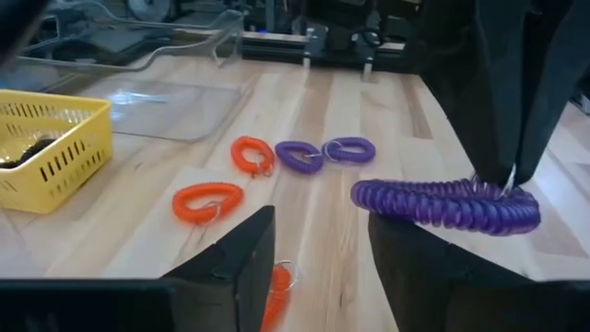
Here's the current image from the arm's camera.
Is the purple coil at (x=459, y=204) farther from the right or left edge of the photo?
A: left
B: right
-> A
Suppose the image is mirrored so that its left and right trade places. Is the purple coil then on the right or left side?
A: left
B: right
-> A
If the gripper always grabs whichever remaining object is closest to the camera, would it grab the purple coil later than the purple keychain at (x=333, y=148)?
A: no
B: yes
-> A
If the lens is focused on the purple coil, should I tell the photographer to turn the focus farther or nearer to sharpen the orange keychain at (x=246, y=142)?
A: farther
B: nearer
-> A
